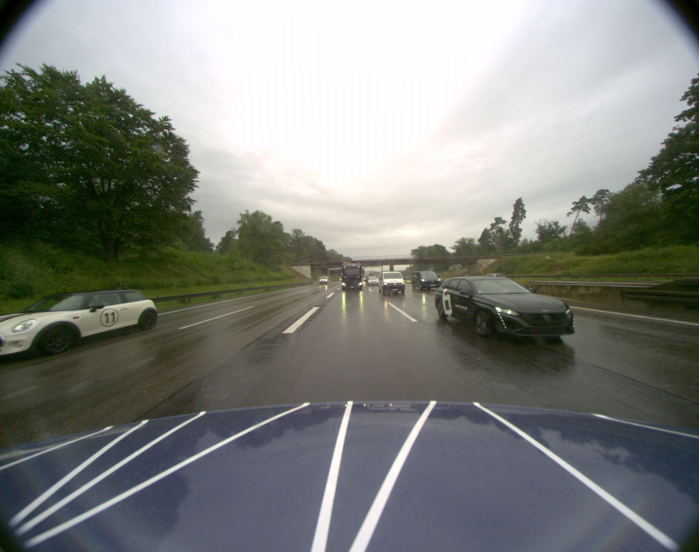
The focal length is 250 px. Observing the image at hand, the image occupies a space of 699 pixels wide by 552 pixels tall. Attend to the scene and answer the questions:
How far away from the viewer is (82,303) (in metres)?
7.37

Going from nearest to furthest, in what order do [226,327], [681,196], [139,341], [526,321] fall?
[526,321] → [139,341] → [226,327] → [681,196]

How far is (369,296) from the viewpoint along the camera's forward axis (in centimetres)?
1946

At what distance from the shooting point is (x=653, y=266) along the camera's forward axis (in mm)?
29511

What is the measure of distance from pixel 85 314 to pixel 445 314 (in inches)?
395

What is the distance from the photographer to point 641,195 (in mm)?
41529

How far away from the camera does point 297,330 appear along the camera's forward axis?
788 centimetres

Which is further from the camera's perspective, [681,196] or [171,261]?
[681,196]

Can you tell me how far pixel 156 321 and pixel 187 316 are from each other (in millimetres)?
3585

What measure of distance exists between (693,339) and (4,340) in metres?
14.4

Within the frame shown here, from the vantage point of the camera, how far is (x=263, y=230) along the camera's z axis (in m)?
49.4

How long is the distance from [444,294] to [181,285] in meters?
21.1

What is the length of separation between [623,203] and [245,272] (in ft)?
216

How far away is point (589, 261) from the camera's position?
3921 centimetres

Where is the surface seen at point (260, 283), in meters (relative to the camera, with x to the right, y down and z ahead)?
(-13.11, 0.62, 35.47)

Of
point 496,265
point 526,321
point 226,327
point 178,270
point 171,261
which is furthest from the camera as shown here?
point 496,265

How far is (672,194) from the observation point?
33.5 m

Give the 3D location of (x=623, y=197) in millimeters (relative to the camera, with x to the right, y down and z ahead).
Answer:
(49566, -14787, 44669)

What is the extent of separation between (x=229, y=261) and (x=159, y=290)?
1951 cm

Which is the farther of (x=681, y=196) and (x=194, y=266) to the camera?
(x=681, y=196)

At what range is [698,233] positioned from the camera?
34598 millimetres

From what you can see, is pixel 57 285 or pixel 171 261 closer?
pixel 57 285

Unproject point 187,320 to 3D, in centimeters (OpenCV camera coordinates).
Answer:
(-702, 179, 1052)
